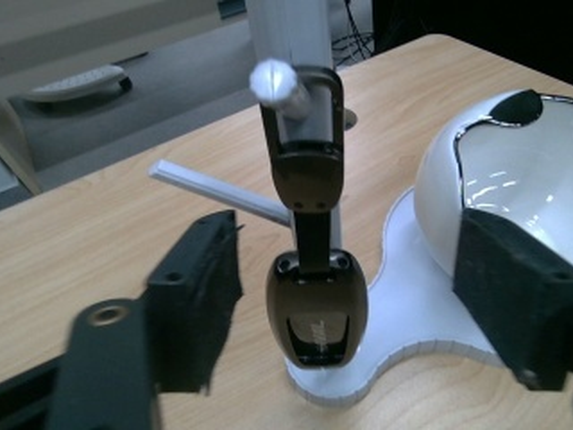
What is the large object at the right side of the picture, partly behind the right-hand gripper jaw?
It is a glossy, rounded white object with black and chrome-like trim.
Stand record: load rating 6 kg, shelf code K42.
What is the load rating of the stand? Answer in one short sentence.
The stand's load rating is 6 kg.
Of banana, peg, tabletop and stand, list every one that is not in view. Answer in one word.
Banana
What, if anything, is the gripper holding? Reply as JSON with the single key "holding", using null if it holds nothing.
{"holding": null}
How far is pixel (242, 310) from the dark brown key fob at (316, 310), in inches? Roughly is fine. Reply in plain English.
I'd say 6 inches.
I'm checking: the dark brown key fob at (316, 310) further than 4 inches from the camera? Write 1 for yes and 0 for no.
1
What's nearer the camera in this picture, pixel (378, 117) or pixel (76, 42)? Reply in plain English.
It's pixel (378, 117).
